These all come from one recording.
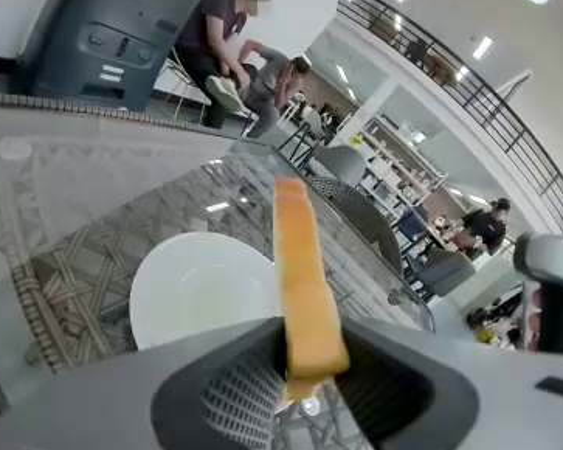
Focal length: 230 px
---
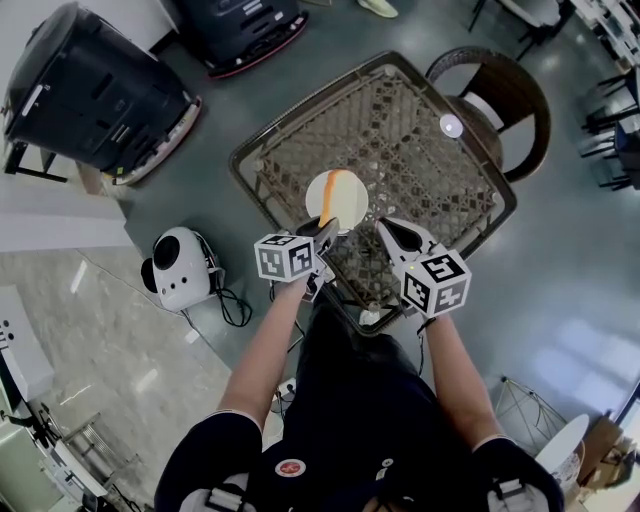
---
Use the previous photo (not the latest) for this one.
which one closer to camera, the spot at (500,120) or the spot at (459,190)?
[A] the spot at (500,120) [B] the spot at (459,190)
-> A
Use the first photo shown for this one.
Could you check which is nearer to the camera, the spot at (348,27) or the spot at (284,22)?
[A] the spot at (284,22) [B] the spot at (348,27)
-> A
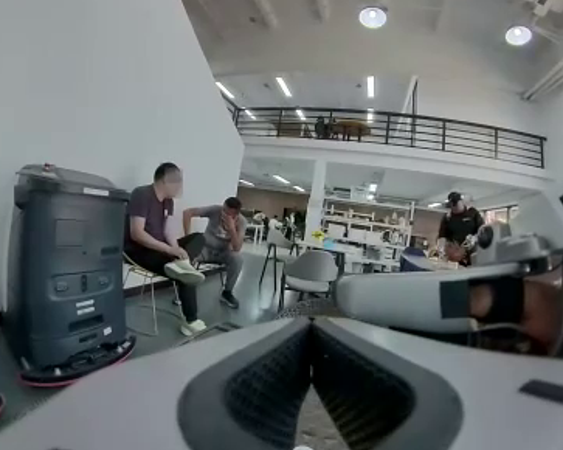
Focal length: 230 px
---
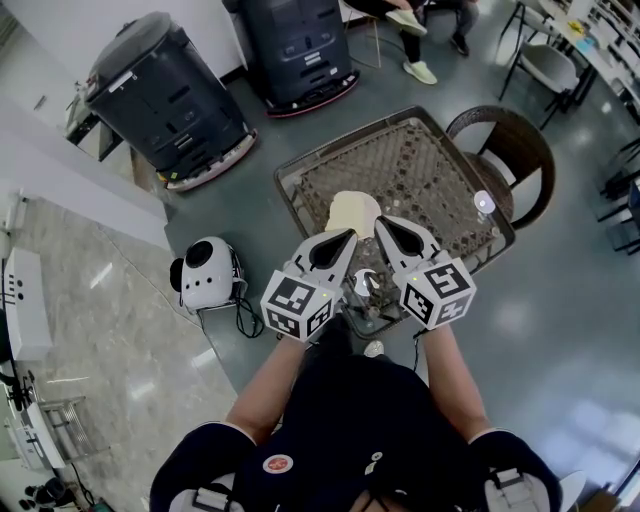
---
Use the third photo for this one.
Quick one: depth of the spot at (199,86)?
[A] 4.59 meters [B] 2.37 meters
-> B
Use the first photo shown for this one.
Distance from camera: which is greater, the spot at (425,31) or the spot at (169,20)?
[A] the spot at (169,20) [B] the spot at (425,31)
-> B
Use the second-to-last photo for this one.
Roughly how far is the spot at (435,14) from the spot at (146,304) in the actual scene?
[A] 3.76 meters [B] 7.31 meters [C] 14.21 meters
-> B
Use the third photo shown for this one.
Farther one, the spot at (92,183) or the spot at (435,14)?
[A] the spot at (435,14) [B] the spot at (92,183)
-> A
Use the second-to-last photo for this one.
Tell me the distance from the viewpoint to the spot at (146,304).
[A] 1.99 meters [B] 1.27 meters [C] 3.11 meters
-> A
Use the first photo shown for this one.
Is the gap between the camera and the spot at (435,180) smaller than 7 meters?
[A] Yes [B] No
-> A
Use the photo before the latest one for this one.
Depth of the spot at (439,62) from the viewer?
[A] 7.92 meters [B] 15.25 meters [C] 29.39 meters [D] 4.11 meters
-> D
